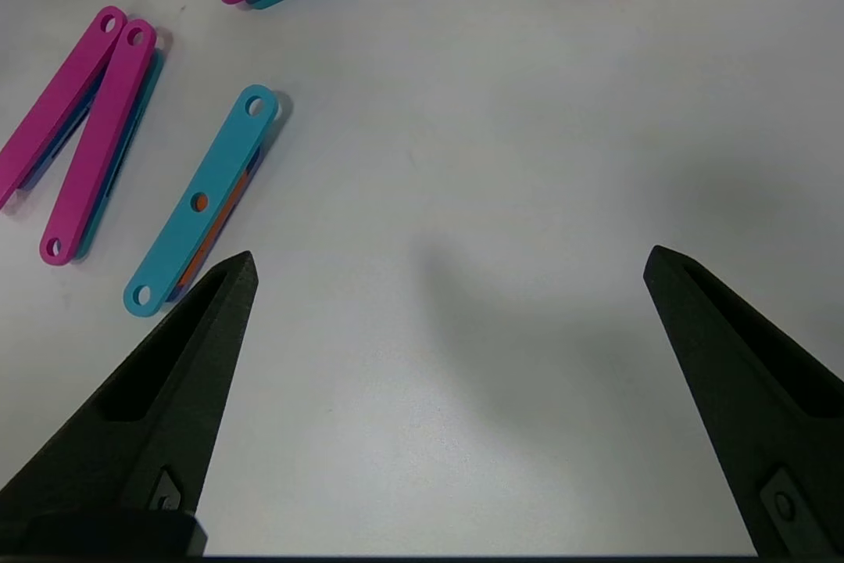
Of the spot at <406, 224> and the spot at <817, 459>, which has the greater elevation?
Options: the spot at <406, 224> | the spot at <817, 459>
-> the spot at <817, 459>
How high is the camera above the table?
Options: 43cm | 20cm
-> 20cm
